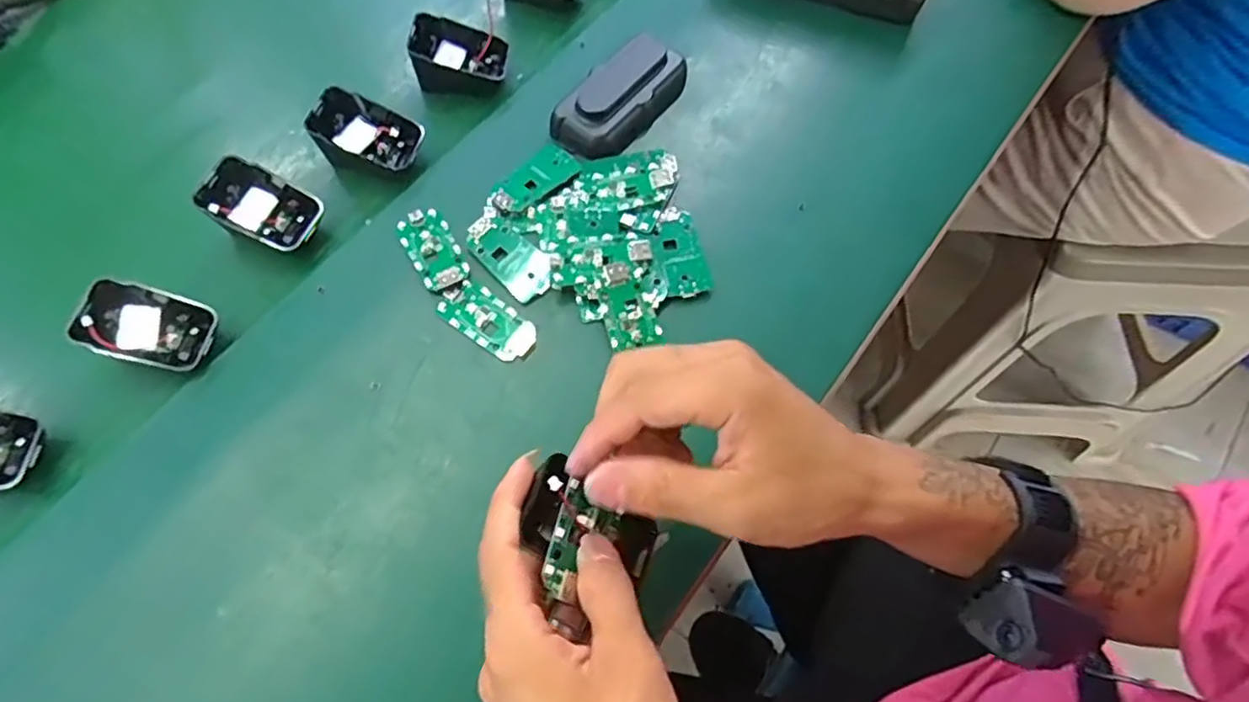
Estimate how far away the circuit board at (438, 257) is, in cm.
42.2
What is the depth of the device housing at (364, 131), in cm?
45.0
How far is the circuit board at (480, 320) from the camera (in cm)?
40.2
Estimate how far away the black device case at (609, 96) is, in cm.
46.2
